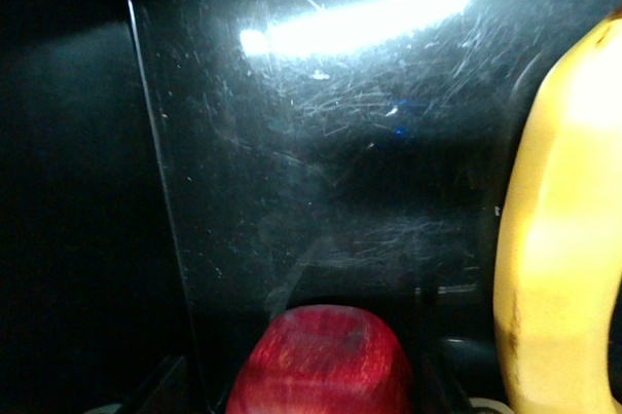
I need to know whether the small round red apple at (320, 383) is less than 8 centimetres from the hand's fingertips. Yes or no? Yes.
